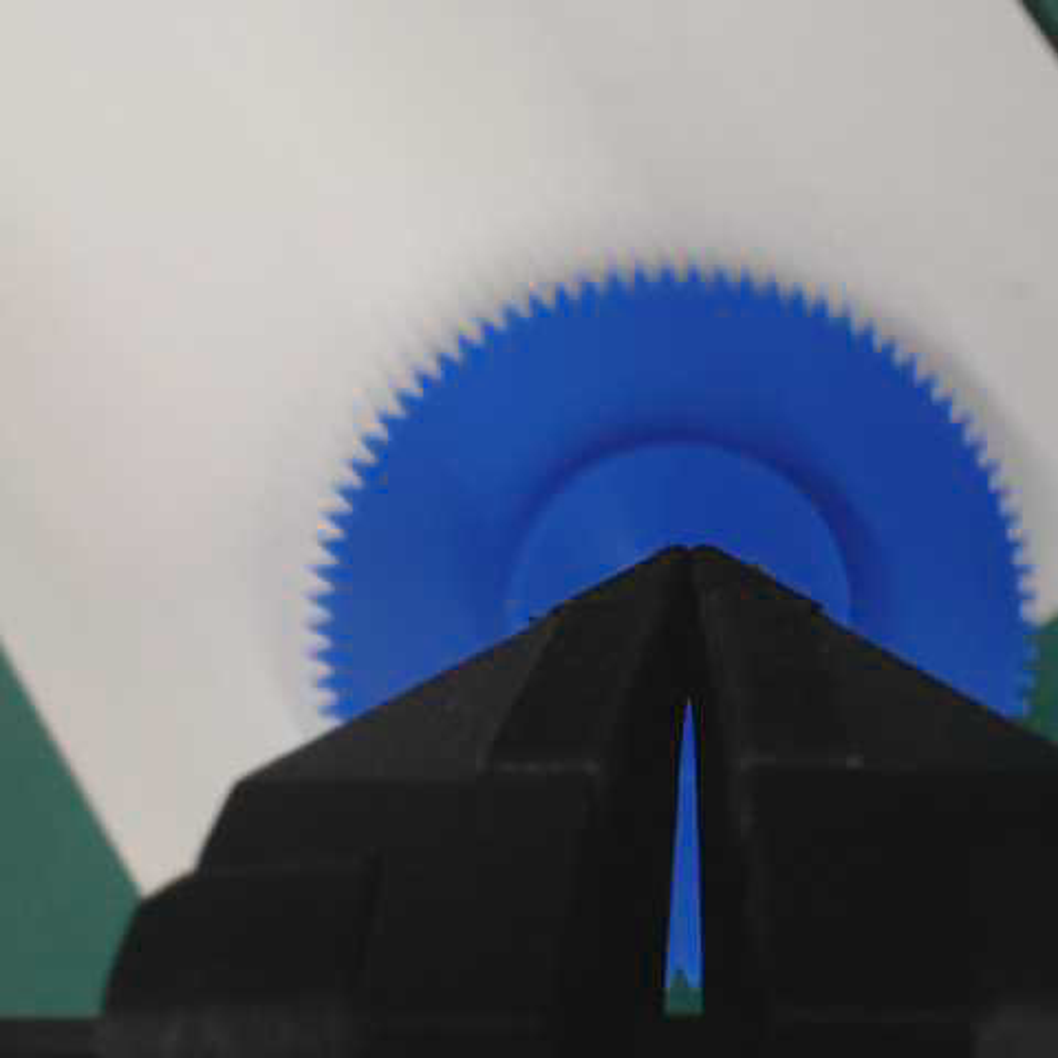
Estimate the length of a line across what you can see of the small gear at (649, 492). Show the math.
Real size ≈ 11.7 cm
Edge pixels: (342, 496), (997, 488)
Size in pixels = √((997 − 342)² + (496 − 488)²) = 655 px
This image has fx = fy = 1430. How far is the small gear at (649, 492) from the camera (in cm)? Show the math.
Depth = focal length × real size / size in pixels = 1430 × 11.7 / 655 = 25.5 cm
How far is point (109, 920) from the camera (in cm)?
26.7
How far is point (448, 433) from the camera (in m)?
0.26
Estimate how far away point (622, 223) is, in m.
0.28
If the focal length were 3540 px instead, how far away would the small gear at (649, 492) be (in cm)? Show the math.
Depth = focal length × real size / size in pixels = 3540 × 11.7 / 655 = 63.2 cm
